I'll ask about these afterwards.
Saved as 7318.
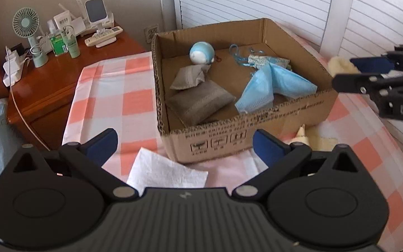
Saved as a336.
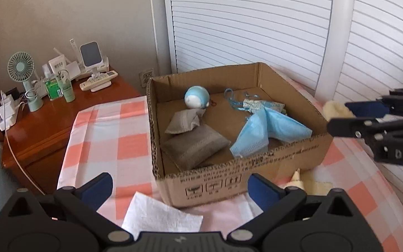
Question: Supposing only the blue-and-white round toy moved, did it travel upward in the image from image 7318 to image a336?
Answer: no

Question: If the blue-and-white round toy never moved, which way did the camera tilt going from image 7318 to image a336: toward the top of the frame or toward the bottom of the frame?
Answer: toward the top of the frame

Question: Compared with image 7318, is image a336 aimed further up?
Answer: yes

